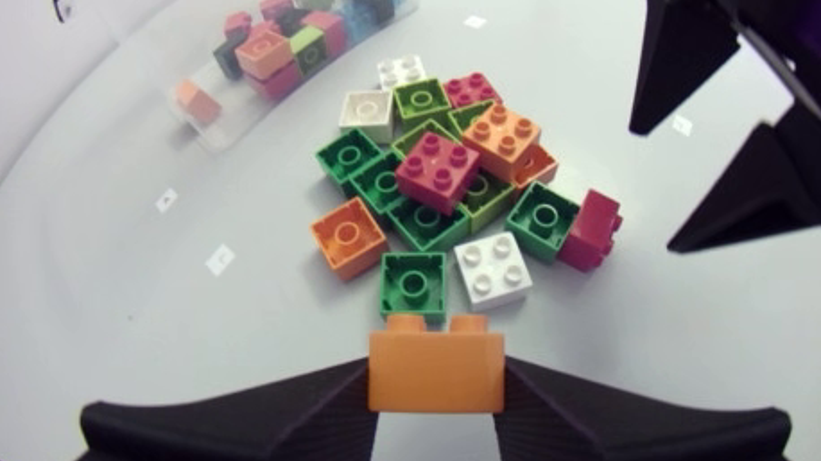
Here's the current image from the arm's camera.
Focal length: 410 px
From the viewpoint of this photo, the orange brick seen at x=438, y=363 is 9.3cm away.
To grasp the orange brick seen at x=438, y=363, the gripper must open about 1.9cm.
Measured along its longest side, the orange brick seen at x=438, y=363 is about 3.2cm.
